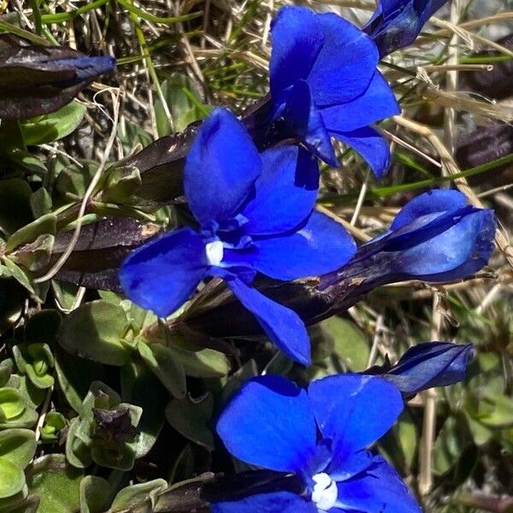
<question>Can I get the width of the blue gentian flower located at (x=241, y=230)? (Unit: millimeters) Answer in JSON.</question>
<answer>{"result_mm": 19}</answer>
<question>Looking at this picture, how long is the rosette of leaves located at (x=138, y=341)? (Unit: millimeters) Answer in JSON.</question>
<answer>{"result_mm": 18}</answer>
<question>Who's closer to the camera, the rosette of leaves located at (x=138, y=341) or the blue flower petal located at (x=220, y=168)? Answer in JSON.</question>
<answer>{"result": "blue flower petal"}</answer>
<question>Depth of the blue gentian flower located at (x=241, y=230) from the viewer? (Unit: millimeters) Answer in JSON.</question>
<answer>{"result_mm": 123}</answer>
